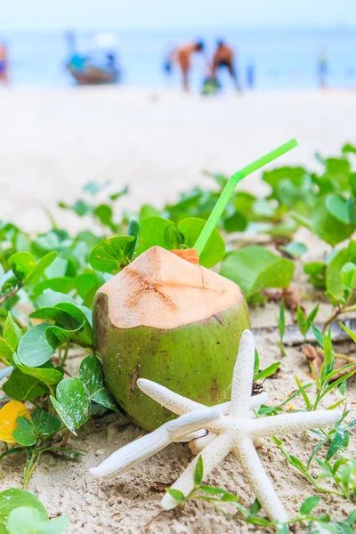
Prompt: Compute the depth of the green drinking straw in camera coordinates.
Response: 941 mm

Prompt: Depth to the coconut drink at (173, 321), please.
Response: 841 mm

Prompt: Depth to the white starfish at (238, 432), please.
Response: 782 mm

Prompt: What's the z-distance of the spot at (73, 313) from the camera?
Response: 947 mm

